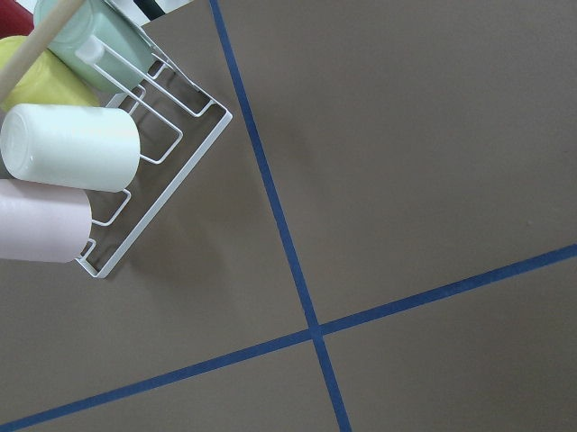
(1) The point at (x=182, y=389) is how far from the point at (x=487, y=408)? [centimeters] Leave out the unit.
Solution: 27.4
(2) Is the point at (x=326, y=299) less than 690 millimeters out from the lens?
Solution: Yes
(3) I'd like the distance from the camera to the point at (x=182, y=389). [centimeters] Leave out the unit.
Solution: 40.7
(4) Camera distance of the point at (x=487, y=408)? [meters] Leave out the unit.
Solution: 0.341
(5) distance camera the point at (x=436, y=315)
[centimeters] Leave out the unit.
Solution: 36.3
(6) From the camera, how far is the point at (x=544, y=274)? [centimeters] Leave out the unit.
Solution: 34.9
